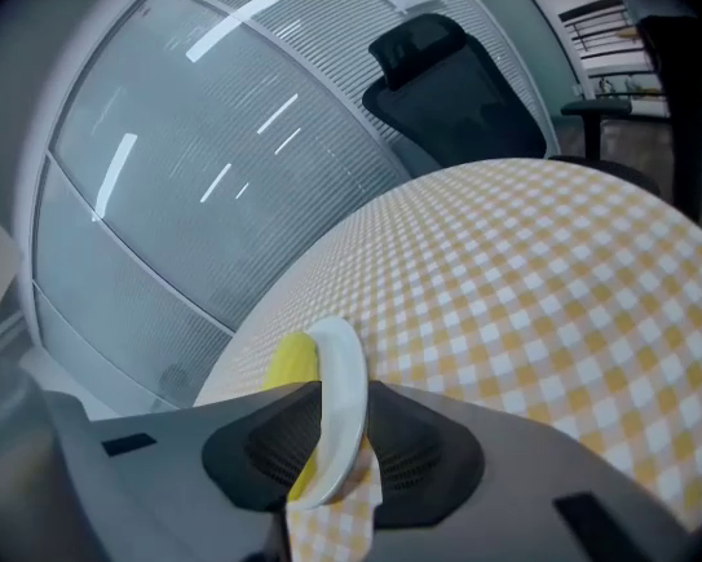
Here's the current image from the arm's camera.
Of the two, the surface at (305, 231) and the surface at (347, 224), which one is farther back?
the surface at (305, 231)

The surface at (201, 354) and the surface at (332, 163): which of them is farther from the lens?
the surface at (201, 354)

How far does the camera sit from the surface at (307, 301)? In centimeters, please. No need to be exact. Don't use digits.
thirty-four centimetres

Find the distance between the surface at (484, 257) and the camera. In centimeters, please. No need to be exact. Don't use digits.
fourteen centimetres

What's the depth of the surface at (233, 368) in this frame? In centimeters, please. No need to be exact. Don't use digits.
forty centimetres

If I drew a straight line from the surface at (305, 231) to the surface at (484, 257), how long would it be? In centimeters, please. No need to be exact. Don't use digits.
seventy centimetres

